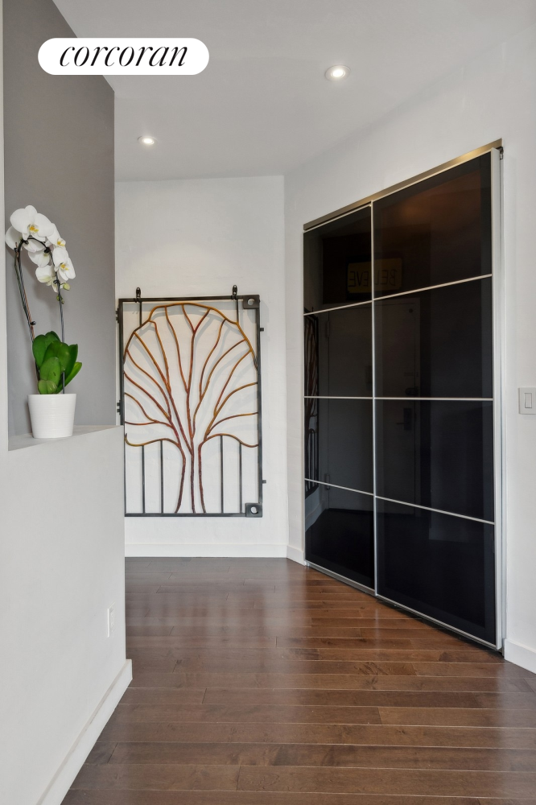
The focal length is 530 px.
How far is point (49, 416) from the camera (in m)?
1.53
